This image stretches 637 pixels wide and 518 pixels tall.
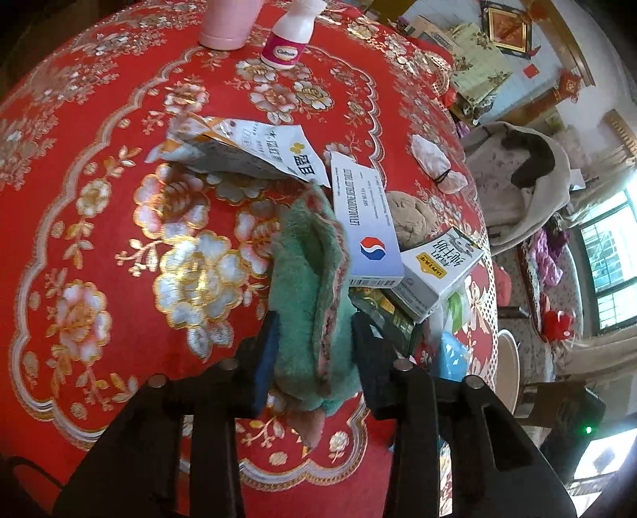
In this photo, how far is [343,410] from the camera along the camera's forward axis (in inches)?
6.00

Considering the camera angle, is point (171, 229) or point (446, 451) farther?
point (446, 451)

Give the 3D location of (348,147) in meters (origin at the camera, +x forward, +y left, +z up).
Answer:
(0.239, -0.036, 0.120)

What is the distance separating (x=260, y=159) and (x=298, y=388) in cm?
12.6

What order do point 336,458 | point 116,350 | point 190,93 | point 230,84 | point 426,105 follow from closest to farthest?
point 116,350 < point 336,458 < point 190,93 < point 230,84 < point 426,105

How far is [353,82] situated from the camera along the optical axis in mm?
307

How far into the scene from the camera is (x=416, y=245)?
0.624 ft

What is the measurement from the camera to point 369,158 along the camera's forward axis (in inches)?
9.82

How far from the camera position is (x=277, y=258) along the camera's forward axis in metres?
0.130

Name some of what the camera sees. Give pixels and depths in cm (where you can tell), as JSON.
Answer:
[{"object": "green fuzzy cloth", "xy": [306, 279], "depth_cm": 12.1}, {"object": "white-and-blue box", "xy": [366, 227], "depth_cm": 16.7}, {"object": "red flowered tablecloth", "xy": [99, 238]}, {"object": "torn white packet", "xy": [247, 147]}]

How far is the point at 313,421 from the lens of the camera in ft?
0.371

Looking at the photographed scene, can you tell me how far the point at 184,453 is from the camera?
0.323 feet

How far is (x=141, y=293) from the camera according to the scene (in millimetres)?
118

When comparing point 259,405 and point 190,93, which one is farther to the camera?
point 190,93

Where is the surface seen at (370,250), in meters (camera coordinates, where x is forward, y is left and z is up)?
(0.156, -0.036, 0.006)

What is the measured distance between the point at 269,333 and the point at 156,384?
0.165 feet

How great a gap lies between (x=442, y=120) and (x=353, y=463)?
0.640m

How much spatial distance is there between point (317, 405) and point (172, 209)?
0.147m
